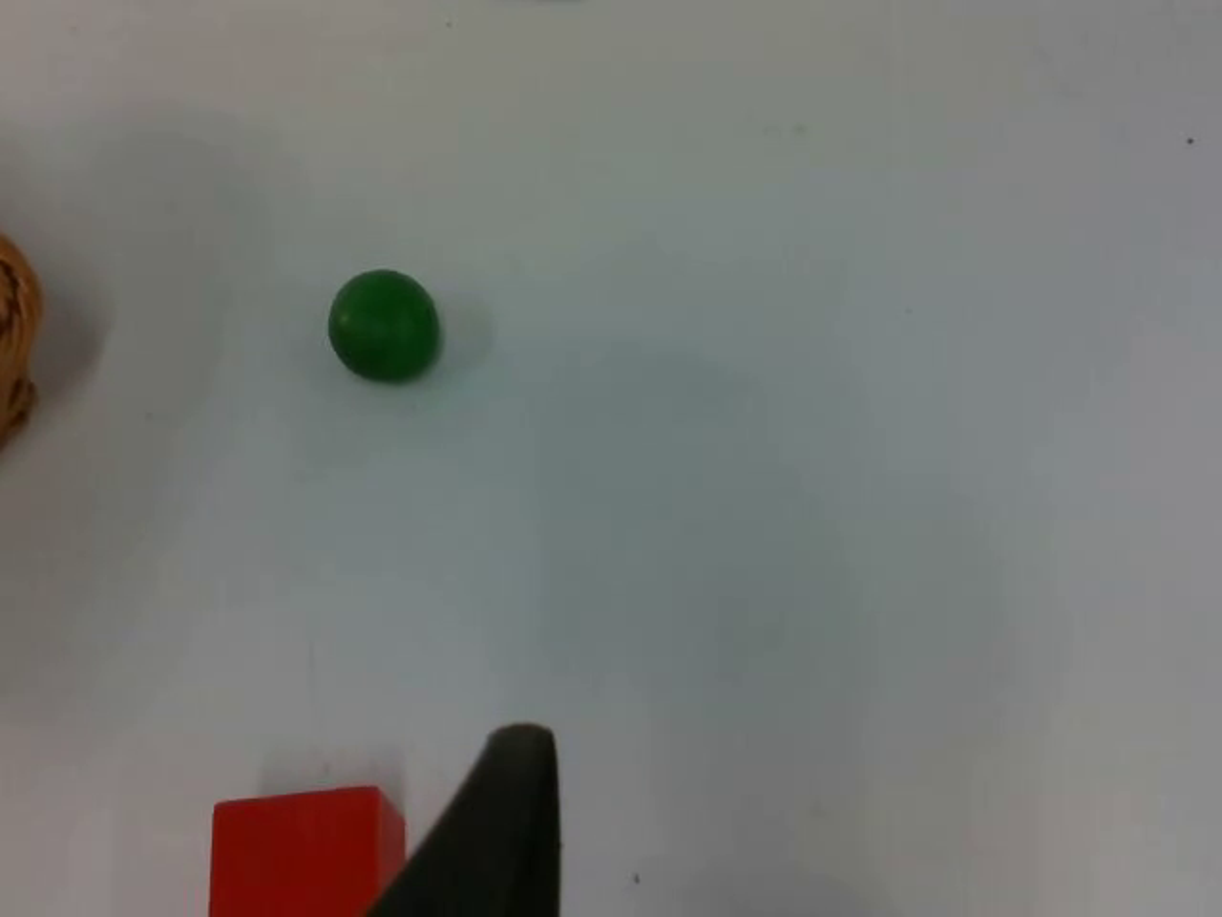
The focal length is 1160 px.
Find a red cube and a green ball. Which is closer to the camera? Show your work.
Red cube: pixel (302, 854), depth ≈ 34.4 cm
Green ball: pixel (384, 325), depth ≈ 45.4 cm
Depths: 34.4 < 45.4
Closer to the camera: red cube
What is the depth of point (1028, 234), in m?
0.510
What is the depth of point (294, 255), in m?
0.515
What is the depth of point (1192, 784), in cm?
39.6
